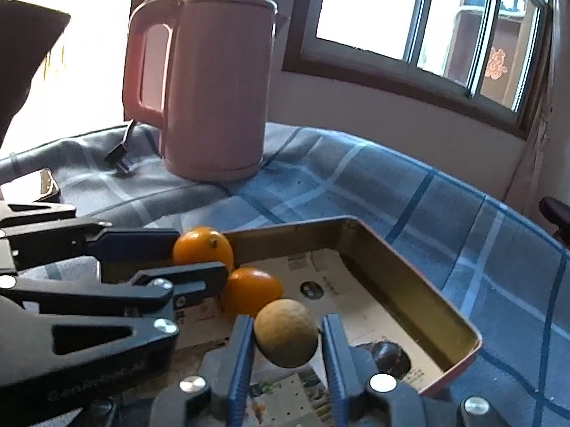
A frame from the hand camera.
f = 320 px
<question>Would a stick that only spans the distance from the camera to the brown-yellow round fruit near (x=284, y=325) be long enough to touch the pink kettle near (x=210, y=121) from the camera?</question>
<answer>No</answer>
<question>Considering only the brown-yellow round fruit near (x=284, y=325) and the pink kettle near (x=210, y=121), is the pink kettle near (x=210, y=121) in the background or the foreground?</question>
<answer>The background</answer>
<question>Using screen coordinates where y increases downward, is the dy needed to move a cursor from the pink kettle near (x=210, y=121) to the brown-yellow round fruit near (x=284, y=325) negative or positive?</question>
<answer>Positive</answer>
